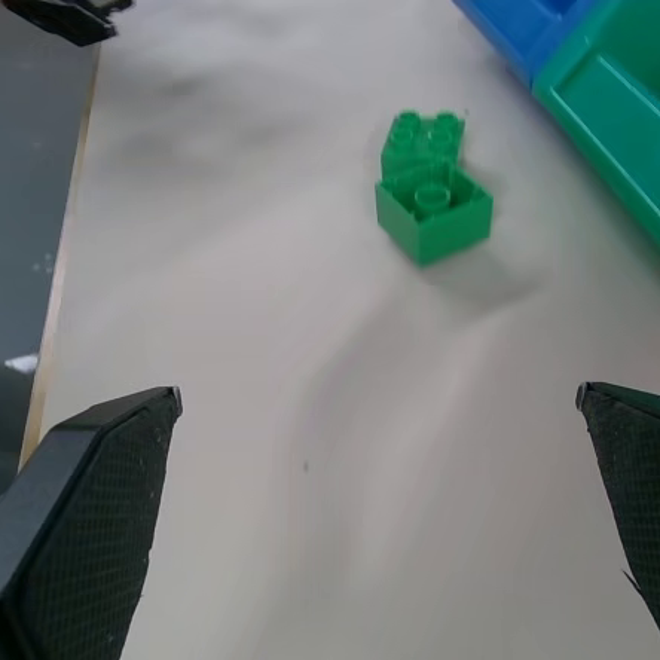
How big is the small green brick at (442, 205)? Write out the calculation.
True size ~ 3.9 cm
Edges: (387, 230), (482, 188)
Size in pixels = sqrt((482 - 387)**2 + (230 - 188)**2) = 104 px
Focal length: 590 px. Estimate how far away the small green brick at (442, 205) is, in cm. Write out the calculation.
Distance = focal length * true size / size in pixels = 590 * 3.9 / 104 = 22.1 cm
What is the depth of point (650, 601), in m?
0.080
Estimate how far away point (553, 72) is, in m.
0.235
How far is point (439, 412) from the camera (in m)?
0.189
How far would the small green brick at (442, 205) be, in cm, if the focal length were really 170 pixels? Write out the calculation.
Distance = focal length * true size / size in pixels = 170 * 3.9 / 104 = 6.4 cm
